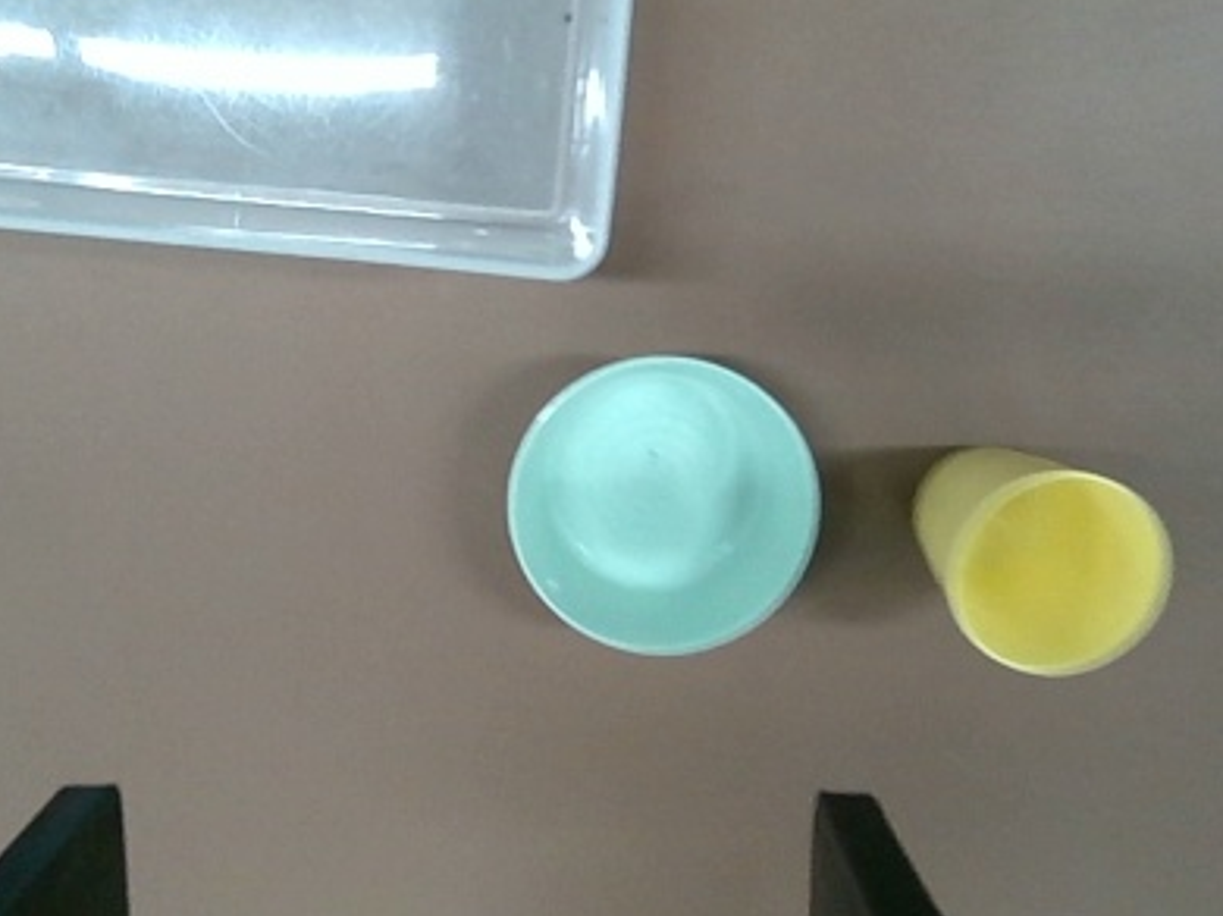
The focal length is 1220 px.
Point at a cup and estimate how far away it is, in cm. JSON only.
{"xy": [1042, 559], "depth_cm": 48.7}
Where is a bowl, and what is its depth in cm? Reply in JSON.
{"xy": [660, 506], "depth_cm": 51.5}
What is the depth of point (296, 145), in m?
0.49
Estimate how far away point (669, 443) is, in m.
0.51
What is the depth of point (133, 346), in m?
0.51
